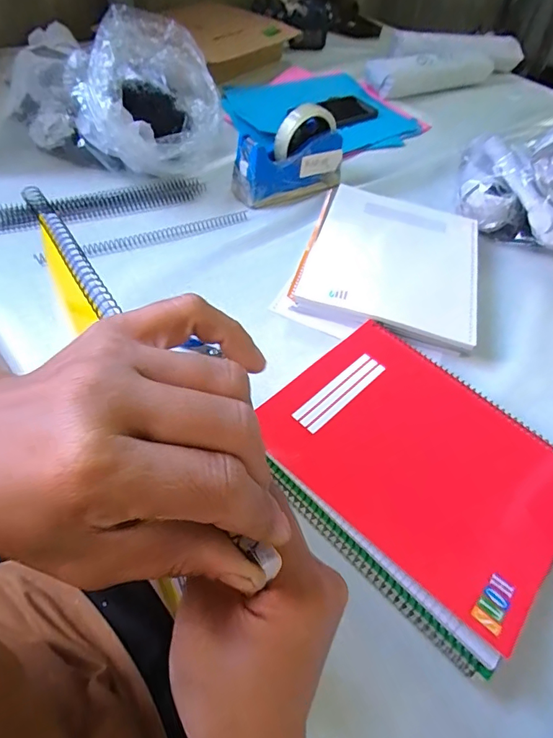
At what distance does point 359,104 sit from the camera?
36.56 inches

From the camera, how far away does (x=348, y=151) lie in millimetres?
760

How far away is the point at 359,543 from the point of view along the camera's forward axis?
1.140 feet

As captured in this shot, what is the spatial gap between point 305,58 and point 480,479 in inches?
40.98

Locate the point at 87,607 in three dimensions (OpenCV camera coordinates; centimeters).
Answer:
(-17.8, 22.5, 43.3)

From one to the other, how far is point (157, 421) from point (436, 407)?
1.166 ft

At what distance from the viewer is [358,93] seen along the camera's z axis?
2.991ft

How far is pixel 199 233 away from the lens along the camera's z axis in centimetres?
60.1

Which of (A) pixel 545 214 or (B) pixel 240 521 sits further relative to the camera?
(A) pixel 545 214

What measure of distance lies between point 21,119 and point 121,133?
8.59 inches

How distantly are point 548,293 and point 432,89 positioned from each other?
0.561 meters

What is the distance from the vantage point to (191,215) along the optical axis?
59.4 centimetres

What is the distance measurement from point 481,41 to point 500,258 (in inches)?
25.17

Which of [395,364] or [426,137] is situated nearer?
[395,364]

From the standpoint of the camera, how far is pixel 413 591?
32.9 centimetres

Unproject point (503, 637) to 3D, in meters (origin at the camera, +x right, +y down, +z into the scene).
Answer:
(0.147, 0.174, 0.302)

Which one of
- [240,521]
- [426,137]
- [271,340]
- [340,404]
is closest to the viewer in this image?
[240,521]

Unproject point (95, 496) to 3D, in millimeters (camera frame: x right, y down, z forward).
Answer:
(-46, 33, 117)

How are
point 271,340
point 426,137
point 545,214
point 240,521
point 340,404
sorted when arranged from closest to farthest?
1. point 240,521
2. point 340,404
3. point 271,340
4. point 545,214
5. point 426,137

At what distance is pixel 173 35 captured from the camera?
588mm

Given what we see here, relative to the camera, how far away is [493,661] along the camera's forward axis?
0.999 ft

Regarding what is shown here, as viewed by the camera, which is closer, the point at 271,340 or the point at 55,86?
the point at 271,340

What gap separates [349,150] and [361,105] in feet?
0.807
